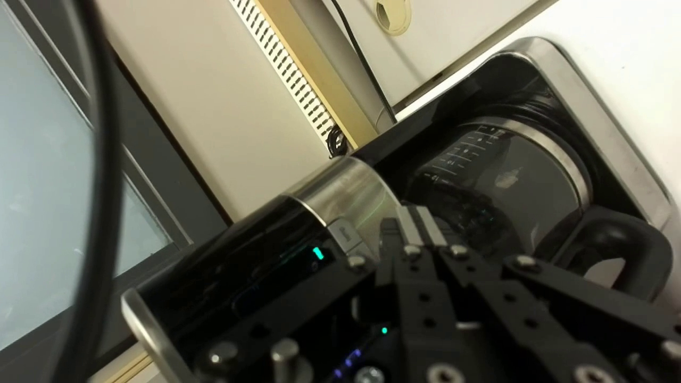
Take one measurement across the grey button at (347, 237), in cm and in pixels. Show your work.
Real size ≈ 1.6 cm
Edge pixels: (335, 221), (354, 246)
Size in the image = √((354 − 335)² + (246 − 221)²) = 31 px
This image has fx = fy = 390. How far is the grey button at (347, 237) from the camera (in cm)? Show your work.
Depth = focal length × real size / size in the image = 390 × 1.6 / 31 = 20.1 cm
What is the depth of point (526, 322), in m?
0.089
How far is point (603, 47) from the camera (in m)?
0.312
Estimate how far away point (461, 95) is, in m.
0.365
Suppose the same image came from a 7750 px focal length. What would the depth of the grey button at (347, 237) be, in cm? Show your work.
Depth = focal length × real size / size in the image = 7750 × 1.6 / 31 = 400.0 cm
